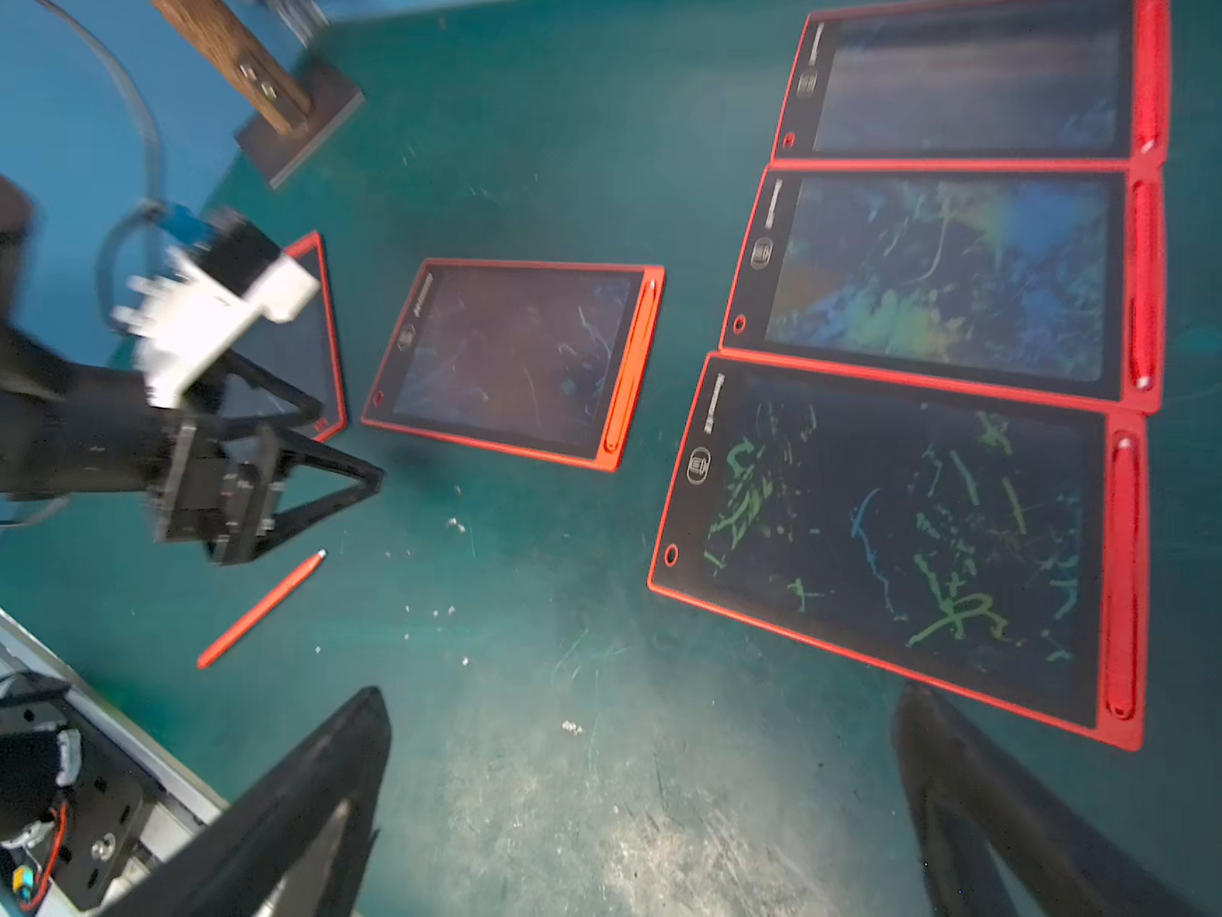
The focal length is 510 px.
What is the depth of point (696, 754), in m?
0.267
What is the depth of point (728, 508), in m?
0.307
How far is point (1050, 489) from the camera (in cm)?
26.3
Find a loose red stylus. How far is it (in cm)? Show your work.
Position in the image: (260, 610)
Endpoints: (197, 668), (325, 551)
Apparent span = √((325 - 197)² + (668 - 551)²) = 173 px
Actual span ≈ 12.2 cm
Distance = focal length · actual span / apparent span = 510 · 12.2 / 173 = 36.0 cm
